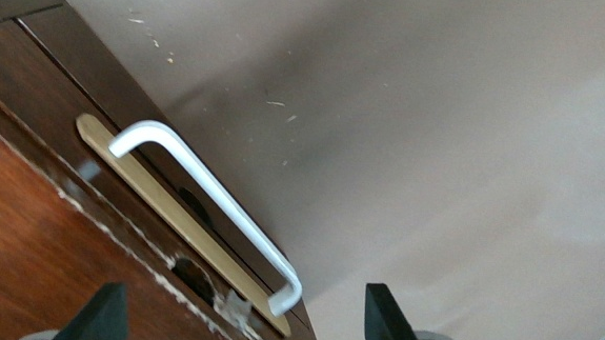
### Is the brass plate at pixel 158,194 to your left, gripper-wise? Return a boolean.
true

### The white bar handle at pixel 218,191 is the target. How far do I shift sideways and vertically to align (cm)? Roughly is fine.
left: 2, then up: 3

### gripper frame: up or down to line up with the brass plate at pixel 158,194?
up

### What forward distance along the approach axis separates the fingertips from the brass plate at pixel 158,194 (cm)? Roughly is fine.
8

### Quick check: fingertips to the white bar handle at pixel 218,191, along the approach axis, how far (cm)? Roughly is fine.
8

